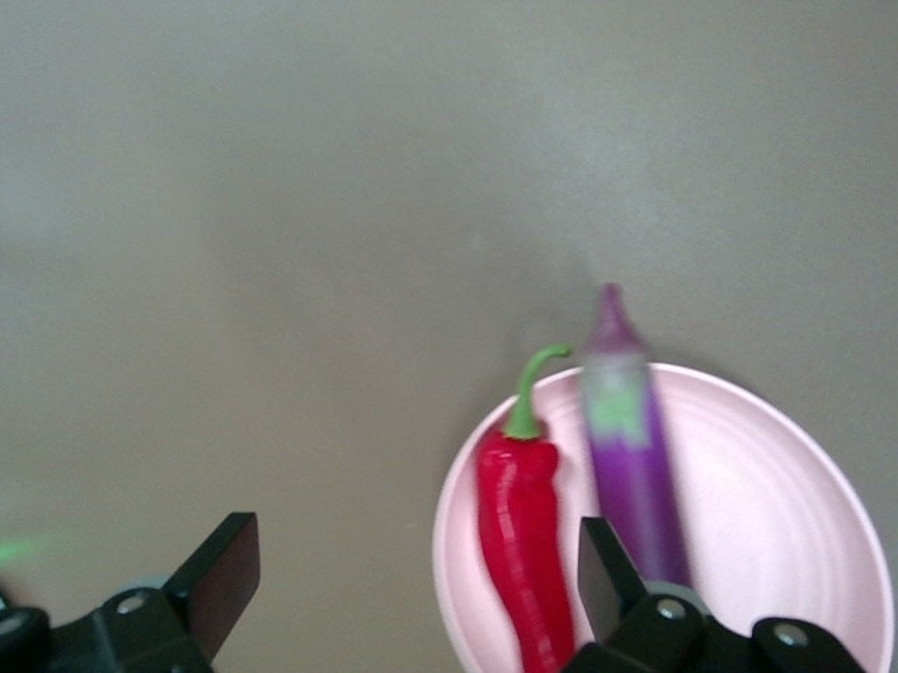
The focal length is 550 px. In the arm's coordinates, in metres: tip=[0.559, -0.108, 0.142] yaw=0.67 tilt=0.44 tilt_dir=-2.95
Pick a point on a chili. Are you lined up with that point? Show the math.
Chili: at (522, 541)
Spot straight below the gripper: (518, 493)
Gap right in the image ≈ 0.001 m
Gap up in the image ≈ -0.023 m
Image right, in the arm's axes = (cos(yaw), sin(yaw)) = (cos(0.67), sin(0.67)) = (0.784, 0.621)
Image up, in the arm's axes = (-sin(yaw), cos(yaw)) = (-0.621, 0.784)
Move = gap right × image right + gap up × image up = 0.001 × (0.784, 0.621) + (-0.023) × (-0.621, 0.784) = (0.015, -0.017) m
New position = tip + move = (0.559, -0.108) + (0.015, -0.017) = (0.574, -0.125) m
Distance to move = √(0.015² + (-0.017)²) = 0.023 m
Lined up (within 0.02 m)? 0.023 ≥ 0.02, so no
